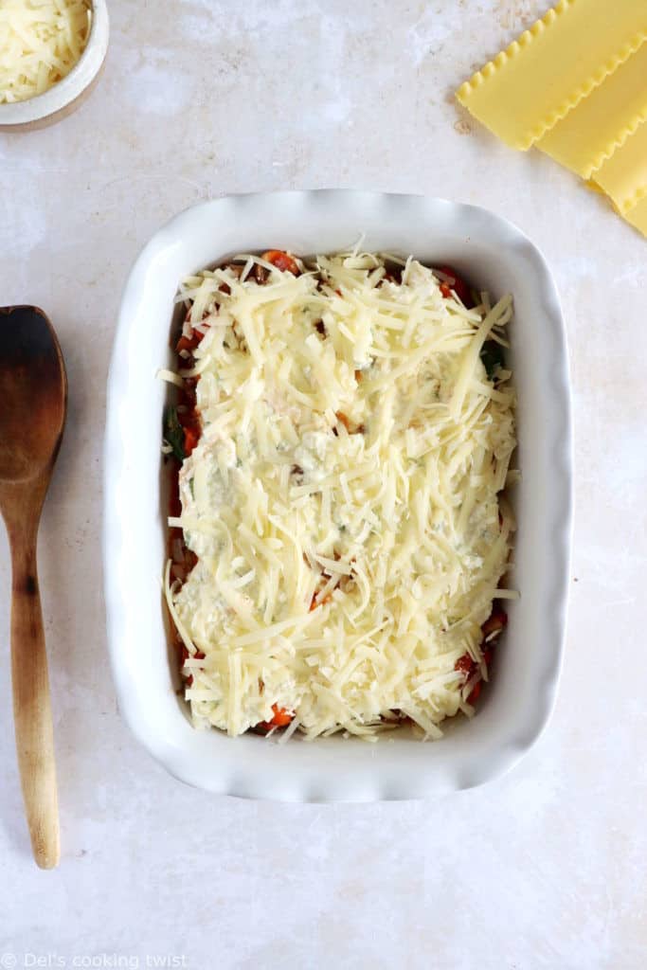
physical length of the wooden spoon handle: 0.193 metres.
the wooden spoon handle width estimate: 0.018 metres.
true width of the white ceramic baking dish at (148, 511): 0.241 metres.
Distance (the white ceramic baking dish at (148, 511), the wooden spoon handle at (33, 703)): 0.142 metres.
